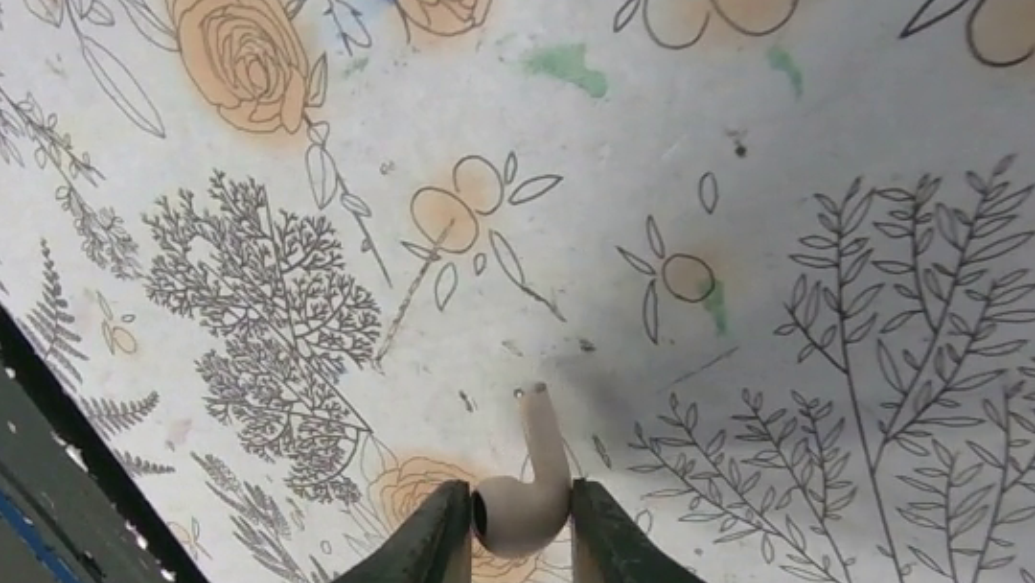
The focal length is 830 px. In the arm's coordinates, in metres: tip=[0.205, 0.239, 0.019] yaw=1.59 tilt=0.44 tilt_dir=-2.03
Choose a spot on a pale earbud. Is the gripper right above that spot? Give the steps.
Pale earbud: at (520, 509)
Where the gripper would land: (520, 496)
Offset right in the picture ≈ 0.000 m
Offset up in the picture ≈ -0.001 m
Picture right, in the arm's axes = (cos(yaw), sin(yaw)) = (cos(1.59), sin(1.59)) = (-0.019, 1.000)
Picture up, in the arm's axes = (-sin(yaw), cos(yaw)) = (-1.000, -0.019)
Move = offset right × picture right + offset up × picture up = 0.000 × (-0.019, 1.000) + (-0.001) × (-1.000, -0.019) = (0.001, 0.000) m
Target = tip + move = (0.205, 0.239) + (0.001, 0.000) = (0.206, 0.239) m
Length of the move = √(0.001² + 0.000²) = 0.001 m
Lined up (within 0.02 m)? 0.001 < 0.02, so yes
